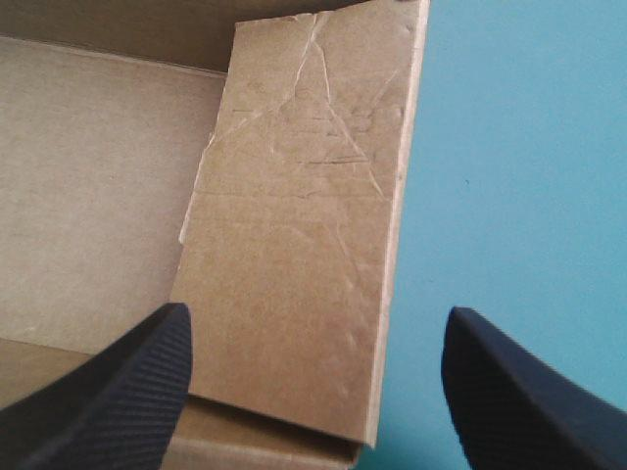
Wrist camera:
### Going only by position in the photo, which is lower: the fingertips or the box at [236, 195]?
the fingertips

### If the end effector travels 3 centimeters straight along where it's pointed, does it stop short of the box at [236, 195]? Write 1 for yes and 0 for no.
1

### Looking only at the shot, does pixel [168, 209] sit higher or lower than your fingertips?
higher

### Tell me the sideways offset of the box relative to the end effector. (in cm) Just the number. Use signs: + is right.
-3.3

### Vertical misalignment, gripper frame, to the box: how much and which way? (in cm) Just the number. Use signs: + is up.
+1.0

